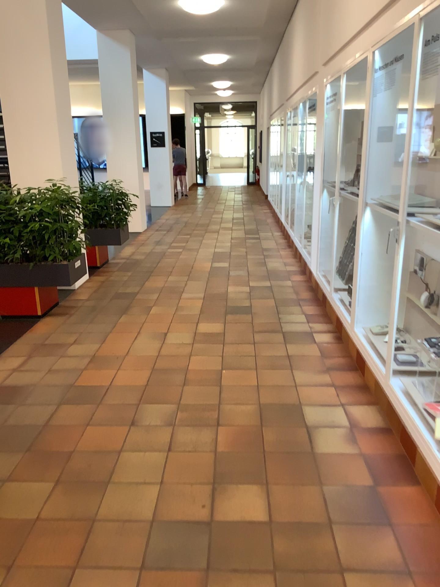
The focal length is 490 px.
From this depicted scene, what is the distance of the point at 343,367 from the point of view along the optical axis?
3527mm

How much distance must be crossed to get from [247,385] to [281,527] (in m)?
1.28

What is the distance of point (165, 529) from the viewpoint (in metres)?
2.04

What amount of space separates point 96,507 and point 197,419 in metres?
0.84

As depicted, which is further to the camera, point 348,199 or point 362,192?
point 348,199

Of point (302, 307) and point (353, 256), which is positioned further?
point (302, 307)

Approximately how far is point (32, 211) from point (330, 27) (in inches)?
122

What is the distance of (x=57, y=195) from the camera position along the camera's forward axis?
178 inches

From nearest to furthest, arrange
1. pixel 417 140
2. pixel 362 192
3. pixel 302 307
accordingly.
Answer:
pixel 417 140 < pixel 362 192 < pixel 302 307

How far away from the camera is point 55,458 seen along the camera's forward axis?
98.6 inches

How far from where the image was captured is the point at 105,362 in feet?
12.0

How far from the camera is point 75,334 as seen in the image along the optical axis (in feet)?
13.7

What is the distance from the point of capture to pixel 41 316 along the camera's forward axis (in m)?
4.61

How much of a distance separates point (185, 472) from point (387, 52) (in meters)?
2.84

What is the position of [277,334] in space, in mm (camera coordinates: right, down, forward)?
(493, 404, 4117)

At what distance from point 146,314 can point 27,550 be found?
2.82 metres

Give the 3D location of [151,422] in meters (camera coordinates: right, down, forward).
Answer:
(-0.40, 0.79, 2.85)

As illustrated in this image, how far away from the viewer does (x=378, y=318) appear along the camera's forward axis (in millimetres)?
3529

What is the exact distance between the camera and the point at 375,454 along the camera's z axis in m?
2.53

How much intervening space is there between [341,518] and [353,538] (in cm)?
12

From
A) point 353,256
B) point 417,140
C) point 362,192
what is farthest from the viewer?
point 353,256

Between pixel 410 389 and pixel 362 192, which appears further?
pixel 362 192

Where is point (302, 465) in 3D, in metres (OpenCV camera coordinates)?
(0.42, 0.89, 2.44)
